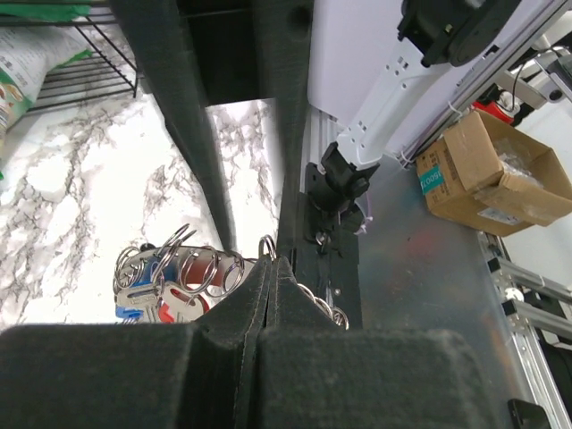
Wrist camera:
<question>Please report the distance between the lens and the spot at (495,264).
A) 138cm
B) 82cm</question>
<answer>B</answer>
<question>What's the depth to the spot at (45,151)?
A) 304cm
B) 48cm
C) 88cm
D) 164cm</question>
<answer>B</answer>
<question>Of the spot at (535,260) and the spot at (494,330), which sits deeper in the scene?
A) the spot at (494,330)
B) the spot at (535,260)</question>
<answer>B</answer>
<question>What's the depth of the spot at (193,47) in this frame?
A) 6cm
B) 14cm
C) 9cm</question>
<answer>B</answer>
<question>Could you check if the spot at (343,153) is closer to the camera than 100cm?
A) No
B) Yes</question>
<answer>B</answer>
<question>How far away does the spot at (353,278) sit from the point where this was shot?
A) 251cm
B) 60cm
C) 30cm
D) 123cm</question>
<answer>B</answer>
